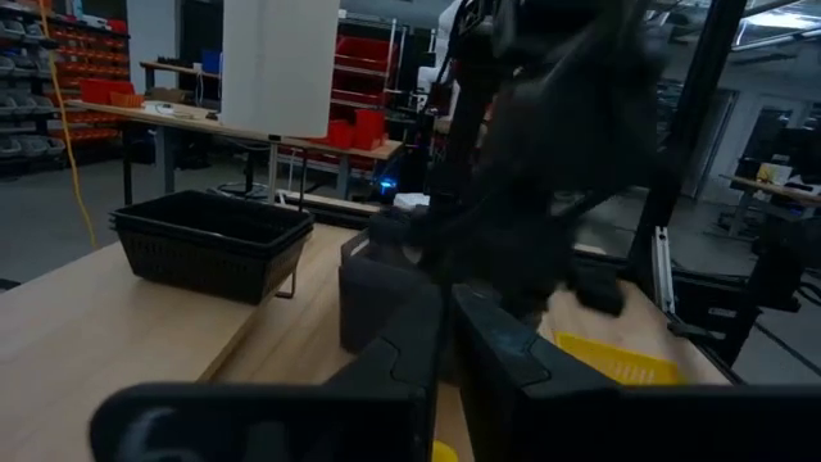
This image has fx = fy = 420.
Determine the lateral and vertical displacement of the end effector required to align it with the yellow basket @ (x=631, y=367) in the end effector's frame.
(A) left 19.6 centimeters, then up 19.6 centimeters
(B) right 19.6 centimeters, then down 19.6 centimeters
(C) right 19.6 centimeters, then up 19.6 centimeters
(D) left 19.6 centimeters, then down 19.6 centimeters
Answer: B
Figure out the distance from the fingertips to the black basket @ (x=212, y=244).
(A) 32.1 centimeters
(B) 21.3 centimeters
(C) 14.1 centimeters
Answer: A
How far in front of the tool tip does the yellow basket @ (x=631, y=367) sit along the tool axis, ignoring sideways offset?
(A) 5.2 centimeters
(B) 8.5 centimeters
(C) 22.9 centimeters
(D) 13.9 centimeters
Answer: C
